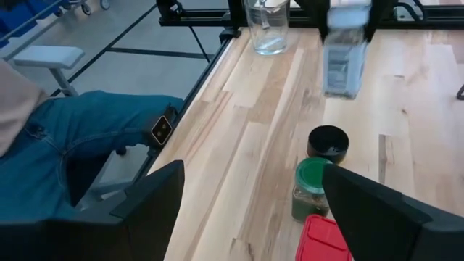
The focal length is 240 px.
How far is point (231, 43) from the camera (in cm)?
64.5
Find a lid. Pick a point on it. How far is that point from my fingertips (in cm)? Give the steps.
Where the fingertips would meet: at (255, 172), depth ≈ 10.9 cm
Lid: at (349, 17), depth ≈ 24.8 cm
Forward = object depth − fingertip depth = 24.8 − 10.9 = 13.9 cm
Right of the fingertips ≈ 11.3 cm
Down from the fingertips ≈ -14.2 cm
Distance = √(forward² + right² + down²) = √(13.9² + 11.3² + (-14.2)²) = 22.9 cm
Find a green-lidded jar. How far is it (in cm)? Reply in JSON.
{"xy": [309, 204], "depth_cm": 25.8}
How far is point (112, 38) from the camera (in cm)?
264.9
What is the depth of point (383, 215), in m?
0.070
